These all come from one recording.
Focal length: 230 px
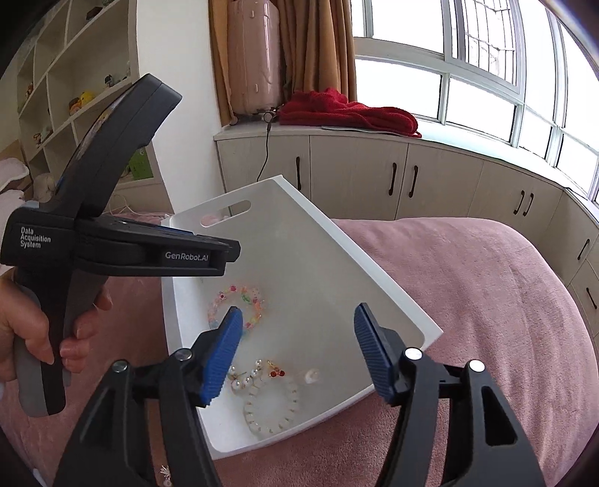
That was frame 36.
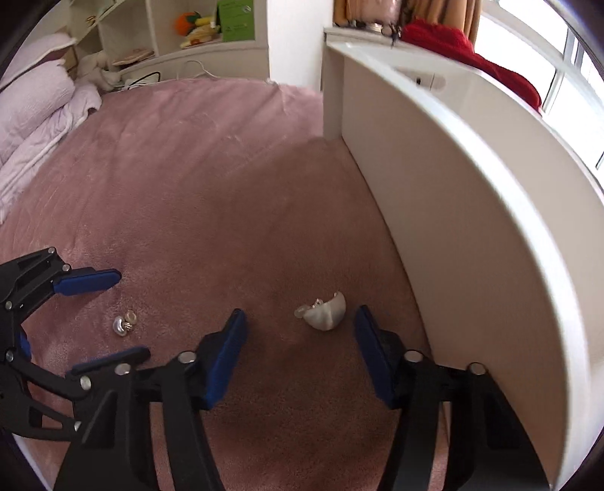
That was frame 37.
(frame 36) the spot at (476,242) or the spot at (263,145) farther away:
the spot at (263,145)
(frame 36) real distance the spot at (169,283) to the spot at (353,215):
81.7 cm
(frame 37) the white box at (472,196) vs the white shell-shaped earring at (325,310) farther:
the white shell-shaped earring
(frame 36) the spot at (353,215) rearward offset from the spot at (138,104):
84.0 cm
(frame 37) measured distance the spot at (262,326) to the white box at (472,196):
11.7 cm
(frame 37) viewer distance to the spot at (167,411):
4.7 cm
